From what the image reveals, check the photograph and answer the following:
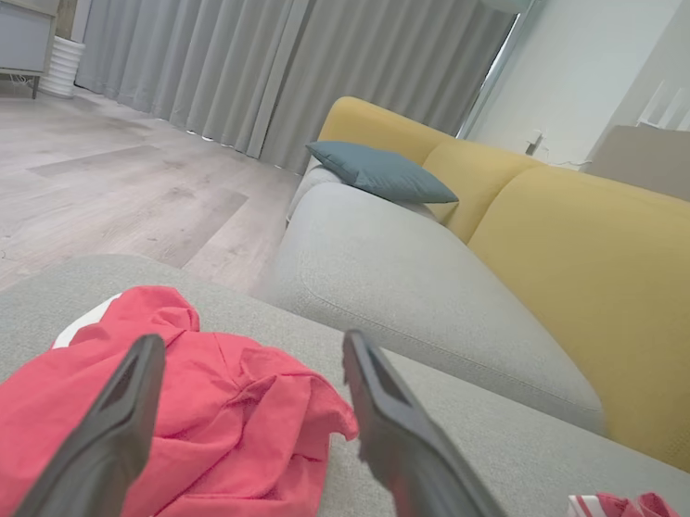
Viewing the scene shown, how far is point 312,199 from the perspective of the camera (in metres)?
1.383

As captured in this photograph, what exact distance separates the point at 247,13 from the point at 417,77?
134.2 cm

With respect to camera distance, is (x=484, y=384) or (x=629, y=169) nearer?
(x=484, y=384)

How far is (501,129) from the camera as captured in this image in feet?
9.631

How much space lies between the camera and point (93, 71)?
348.1 cm

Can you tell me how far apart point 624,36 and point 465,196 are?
2.878 feet

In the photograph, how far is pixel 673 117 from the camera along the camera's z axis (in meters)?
1.832

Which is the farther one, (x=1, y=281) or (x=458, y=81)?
(x=458, y=81)

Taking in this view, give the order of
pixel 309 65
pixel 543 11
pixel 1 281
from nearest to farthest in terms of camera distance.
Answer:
pixel 1 281 < pixel 543 11 < pixel 309 65

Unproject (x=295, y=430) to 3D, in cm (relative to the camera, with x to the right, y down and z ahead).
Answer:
(-2.6, 9.2, 23.5)

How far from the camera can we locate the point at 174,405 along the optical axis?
0.701 ft

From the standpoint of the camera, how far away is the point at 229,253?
1601 mm

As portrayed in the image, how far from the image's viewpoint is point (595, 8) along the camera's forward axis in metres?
2.423

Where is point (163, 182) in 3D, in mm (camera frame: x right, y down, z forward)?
(-834, -358, 2032)

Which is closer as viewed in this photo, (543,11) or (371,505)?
(371,505)

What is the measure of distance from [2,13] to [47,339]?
2.582 metres

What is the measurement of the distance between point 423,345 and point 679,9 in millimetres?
1752

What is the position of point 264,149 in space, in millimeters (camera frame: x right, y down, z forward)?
(-655, -884, 3736)

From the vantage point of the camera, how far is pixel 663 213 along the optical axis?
3.268 ft

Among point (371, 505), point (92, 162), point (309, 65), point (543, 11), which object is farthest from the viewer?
point (309, 65)

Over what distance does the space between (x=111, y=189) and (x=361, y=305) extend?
4.528ft

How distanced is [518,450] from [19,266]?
1.059 metres

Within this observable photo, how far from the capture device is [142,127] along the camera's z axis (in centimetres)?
304.2
